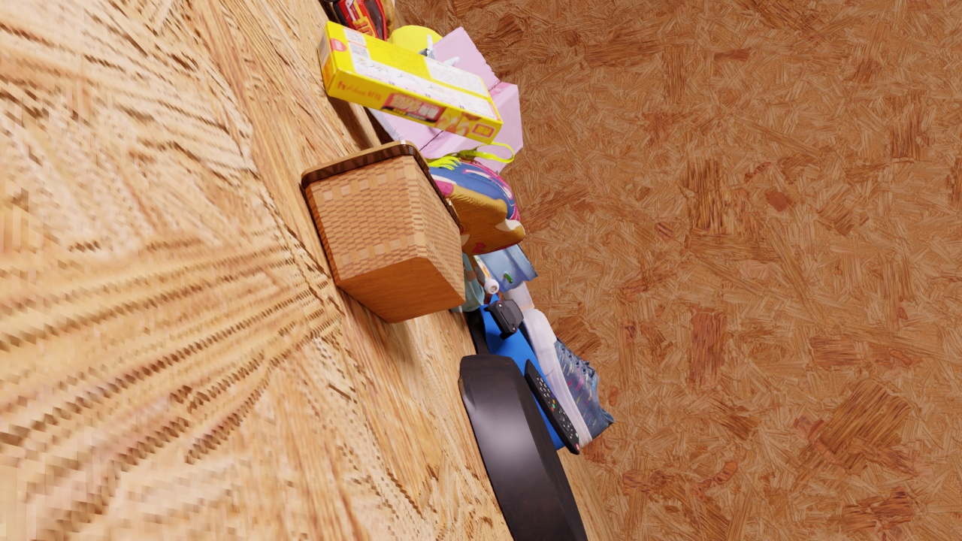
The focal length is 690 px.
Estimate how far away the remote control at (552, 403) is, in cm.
77.8
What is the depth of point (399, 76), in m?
0.56
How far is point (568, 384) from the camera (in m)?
0.94
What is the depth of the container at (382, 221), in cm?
38.6
